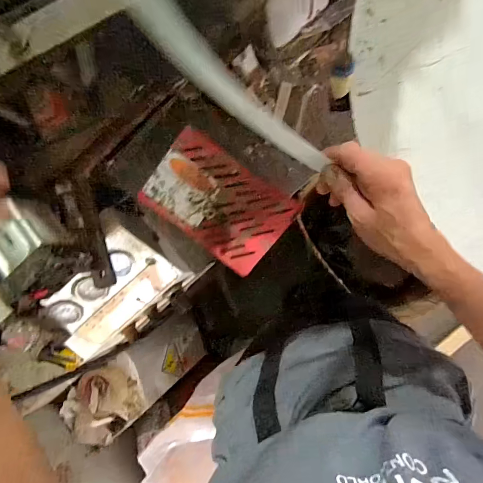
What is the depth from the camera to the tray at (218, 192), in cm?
49.9
